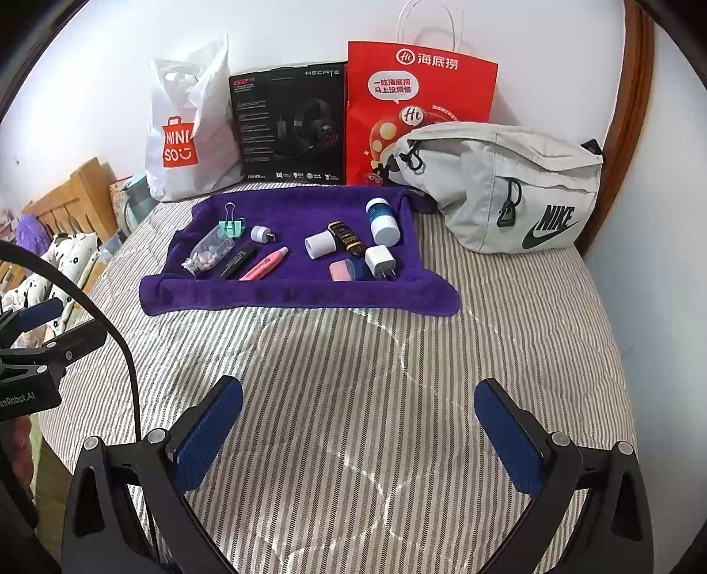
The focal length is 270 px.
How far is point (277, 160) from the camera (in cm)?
44.6
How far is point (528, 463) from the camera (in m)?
0.061
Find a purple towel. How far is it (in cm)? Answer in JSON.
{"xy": [291, 296], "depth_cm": 28.7}
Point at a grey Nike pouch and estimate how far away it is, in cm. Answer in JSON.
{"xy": [507, 186], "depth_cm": 28.1}
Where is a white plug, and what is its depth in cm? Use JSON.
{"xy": [381, 261], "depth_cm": 31.0}
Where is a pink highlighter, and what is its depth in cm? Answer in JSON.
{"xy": [264, 263], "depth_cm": 32.4}
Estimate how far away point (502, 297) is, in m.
0.319
